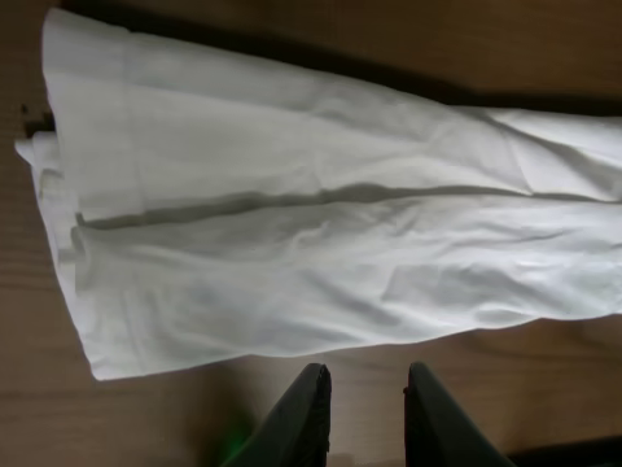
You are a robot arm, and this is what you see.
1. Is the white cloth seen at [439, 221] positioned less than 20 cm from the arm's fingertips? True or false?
True
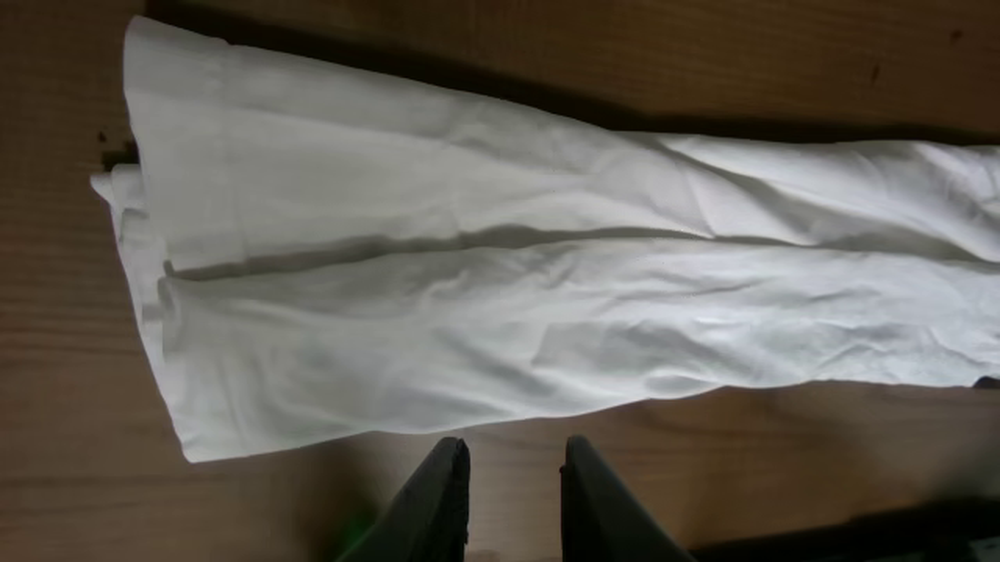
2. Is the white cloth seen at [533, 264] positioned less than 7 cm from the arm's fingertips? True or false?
False
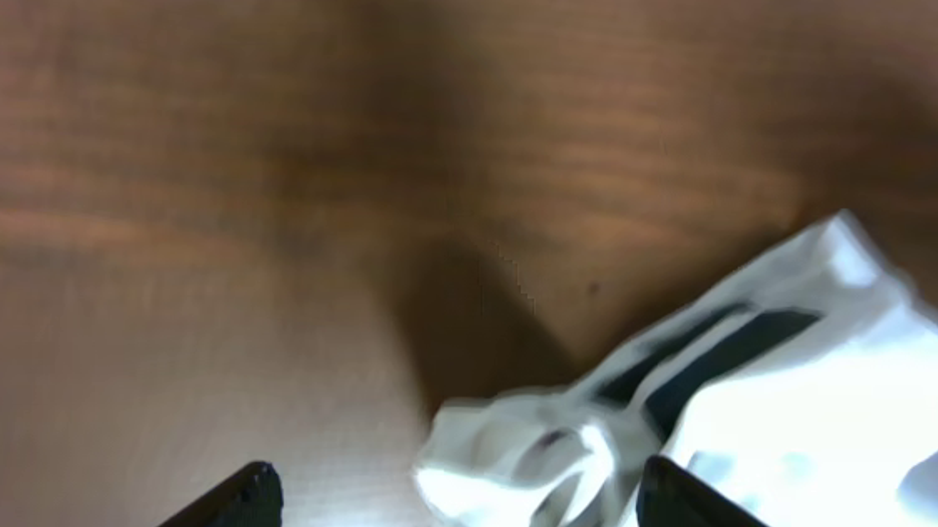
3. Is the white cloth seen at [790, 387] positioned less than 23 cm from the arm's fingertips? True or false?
True
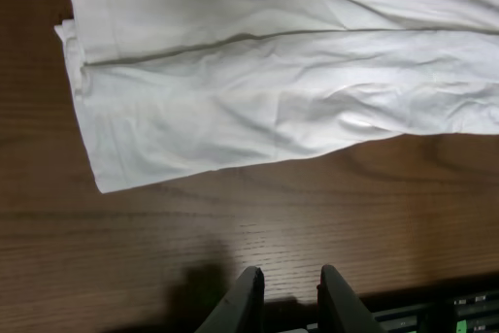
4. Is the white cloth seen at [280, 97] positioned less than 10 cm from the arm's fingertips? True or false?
False
